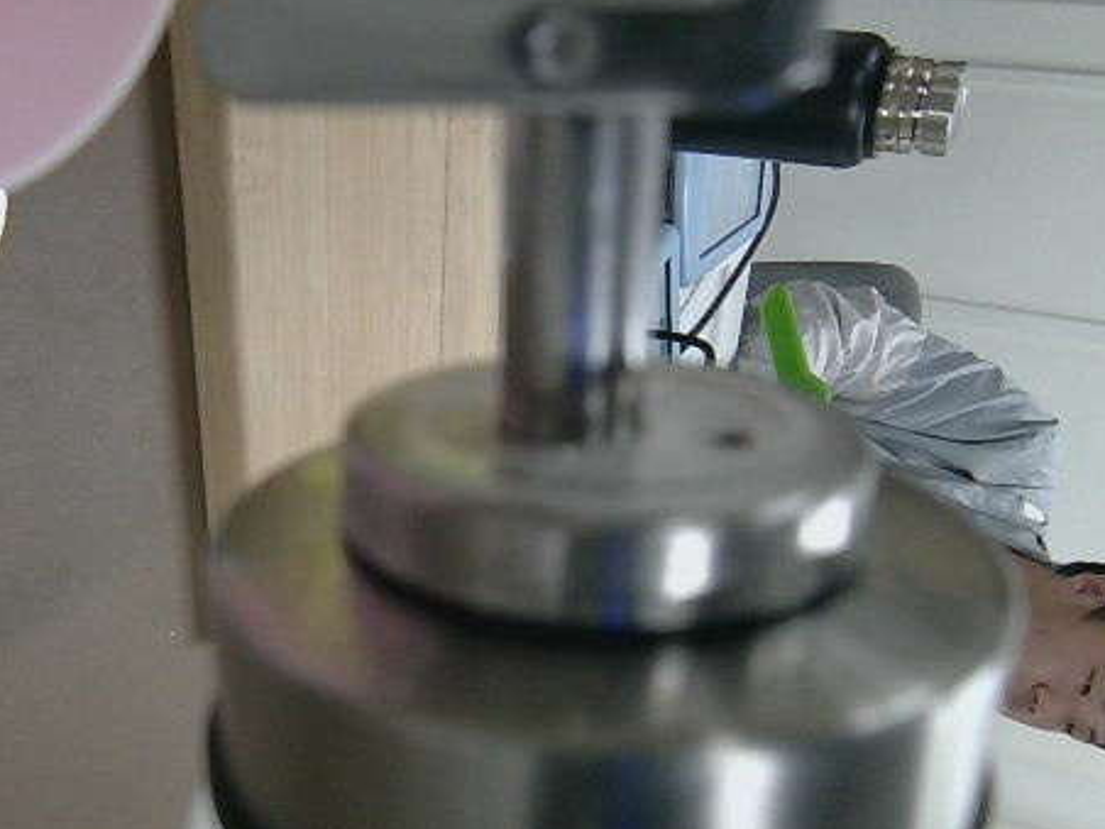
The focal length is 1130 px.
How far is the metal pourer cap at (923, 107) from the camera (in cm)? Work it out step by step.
Actual span ≈ 4.2 cm
Opposite edges: (880, 102), (962, 113)
Apparent span = √((962 − 880)² + (113 − 102)²) = 83 px
Distance = focal length × actual span / apparent span = 1130 × 4.2 / 83 = 57.2 cm
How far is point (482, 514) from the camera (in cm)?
17.6
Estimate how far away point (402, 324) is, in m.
0.367
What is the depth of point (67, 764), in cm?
30.7
